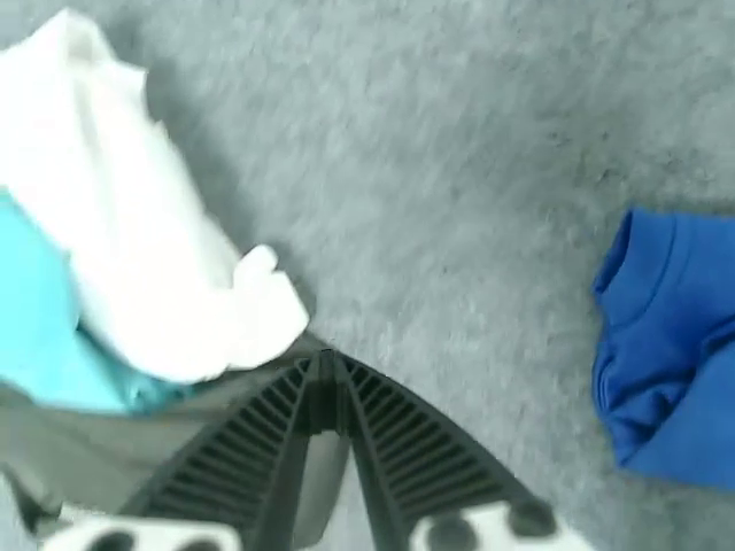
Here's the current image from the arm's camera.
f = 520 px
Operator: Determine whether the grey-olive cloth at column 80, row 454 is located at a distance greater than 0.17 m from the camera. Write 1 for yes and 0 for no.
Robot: 1
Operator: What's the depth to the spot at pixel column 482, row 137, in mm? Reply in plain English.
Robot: The camera is separated from the spot at pixel column 482, row 137 by 256 mm.
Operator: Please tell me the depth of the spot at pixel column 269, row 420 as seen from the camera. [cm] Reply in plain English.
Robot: The camera sees the spot at pixel column 269, row 420 at a depth of 10.3 cm.
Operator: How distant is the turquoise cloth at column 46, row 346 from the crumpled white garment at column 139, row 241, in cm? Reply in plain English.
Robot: The 3D distance between the crumpled white garment at column 139, row 241 and the turquoise cloth at column 46, row 346 comes to 5.8 cm.
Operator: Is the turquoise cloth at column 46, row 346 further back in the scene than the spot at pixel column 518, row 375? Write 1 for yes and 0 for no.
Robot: 0
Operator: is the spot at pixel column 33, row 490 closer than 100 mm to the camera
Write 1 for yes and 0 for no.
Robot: 0
